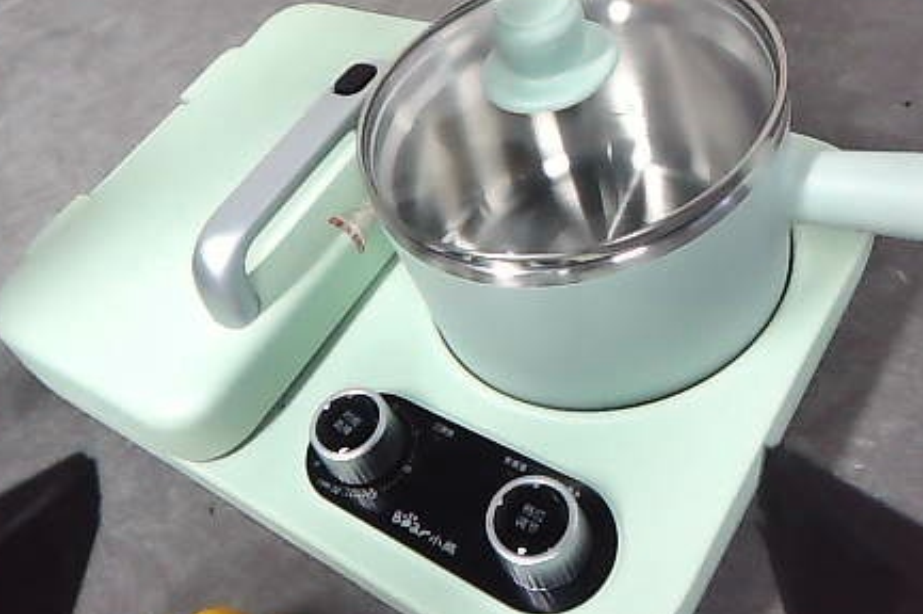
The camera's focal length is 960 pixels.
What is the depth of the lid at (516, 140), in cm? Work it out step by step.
True size ≈ 15.4 cm
Edges: (372, 188), (782, 52)
Size in pixels = √((782 − 372)² + (188 − 52)²) = 432 px
Distance from the camera = focal length × true size / size in pixels = 960 × 15.4 / 432 = 34.2 cm
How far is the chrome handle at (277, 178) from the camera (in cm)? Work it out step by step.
True size ≈ 10.6 cm
Edges: (209, 313), (318, 98)
Size in pixels = √((318 − 209)² + (313 − 98)²) = 241 px
Distance from the camera = focal length × true size / size in pixels = 960 × 10.6 / 241 = 42.2 cm
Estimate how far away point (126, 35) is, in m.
0.78
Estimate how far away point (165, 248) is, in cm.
45.3
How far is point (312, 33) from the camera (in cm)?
53.0
